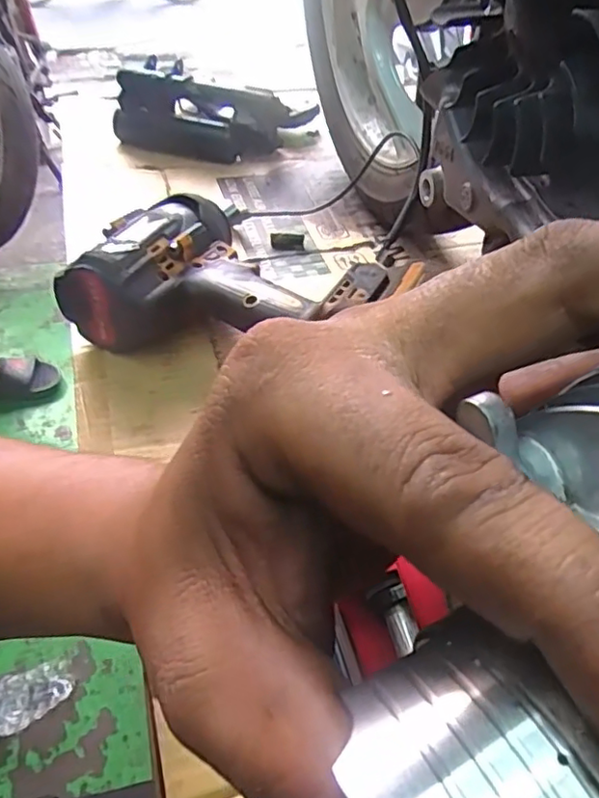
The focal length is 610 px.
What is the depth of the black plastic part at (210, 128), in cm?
71.7
